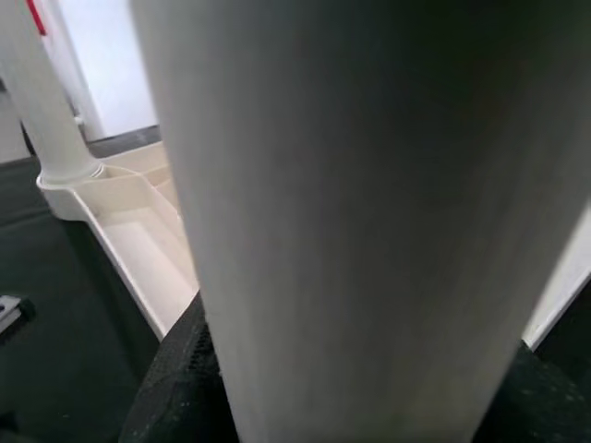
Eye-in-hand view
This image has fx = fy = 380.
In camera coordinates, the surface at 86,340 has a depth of 0.258 meters.
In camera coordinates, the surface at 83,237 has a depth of 0.344 meters.
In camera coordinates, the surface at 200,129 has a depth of 0.042 meters.
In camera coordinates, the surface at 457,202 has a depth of 0.040 meters.
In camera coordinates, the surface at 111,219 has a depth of 0.333 meters.
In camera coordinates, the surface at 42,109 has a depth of 0.317 meters.
